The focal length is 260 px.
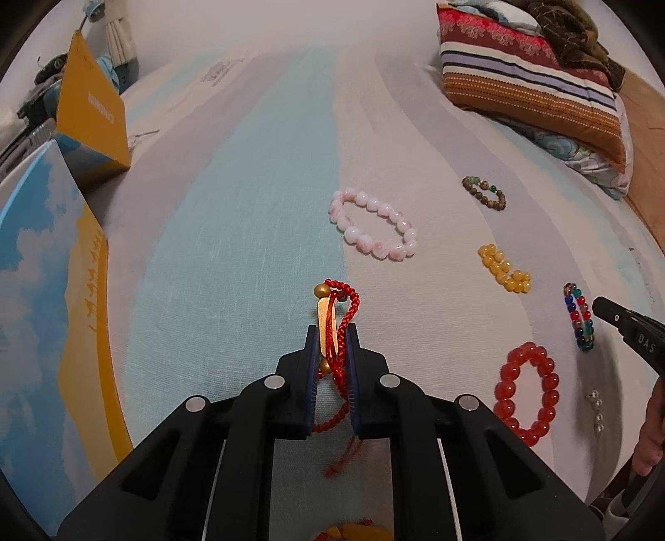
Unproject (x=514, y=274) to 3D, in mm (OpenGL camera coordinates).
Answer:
(163, -2, -185)

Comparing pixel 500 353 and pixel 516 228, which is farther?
pixel 516 228

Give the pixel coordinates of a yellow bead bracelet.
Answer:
(501, 268)

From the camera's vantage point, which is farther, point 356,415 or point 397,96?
point 397,96

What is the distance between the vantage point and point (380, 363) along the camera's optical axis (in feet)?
0.287

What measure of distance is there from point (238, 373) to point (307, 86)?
614 millimetres

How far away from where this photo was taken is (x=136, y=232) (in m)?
0.183

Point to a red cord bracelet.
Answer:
(351, 298)

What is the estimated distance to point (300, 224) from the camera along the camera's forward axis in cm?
19.7

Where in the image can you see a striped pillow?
[528,87]

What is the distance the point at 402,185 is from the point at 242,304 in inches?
7.60

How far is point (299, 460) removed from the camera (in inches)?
4.16

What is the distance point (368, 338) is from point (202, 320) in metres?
0.103

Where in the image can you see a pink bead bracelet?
[360,240]

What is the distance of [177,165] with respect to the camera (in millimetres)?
255

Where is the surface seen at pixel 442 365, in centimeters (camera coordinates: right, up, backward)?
(6.9, -5.7, -14.0)

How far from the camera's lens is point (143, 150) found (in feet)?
0.978

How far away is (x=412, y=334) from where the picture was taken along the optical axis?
15.1 centimetres

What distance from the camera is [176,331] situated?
5.43 inches

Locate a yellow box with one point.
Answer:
(91, 108)

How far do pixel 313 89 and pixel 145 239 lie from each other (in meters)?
0.505

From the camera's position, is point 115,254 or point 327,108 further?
point 327,108

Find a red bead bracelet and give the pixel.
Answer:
(501, 391)
